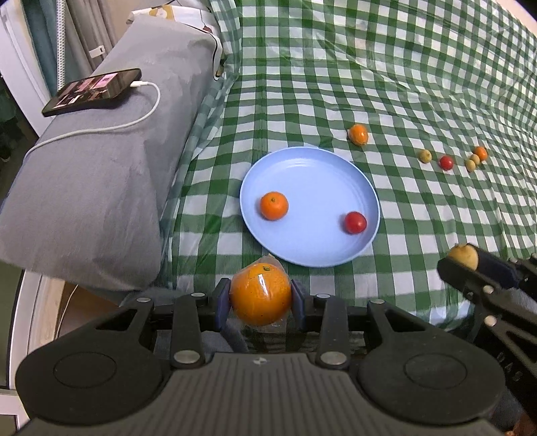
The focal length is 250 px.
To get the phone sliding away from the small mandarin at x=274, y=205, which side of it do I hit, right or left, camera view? right
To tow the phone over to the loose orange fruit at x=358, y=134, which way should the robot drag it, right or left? right
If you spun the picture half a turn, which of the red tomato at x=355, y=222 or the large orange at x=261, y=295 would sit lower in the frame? the red tomato
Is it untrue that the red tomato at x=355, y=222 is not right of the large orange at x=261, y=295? yes
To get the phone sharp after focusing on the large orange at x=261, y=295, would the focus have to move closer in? no
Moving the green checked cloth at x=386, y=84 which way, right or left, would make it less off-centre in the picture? left
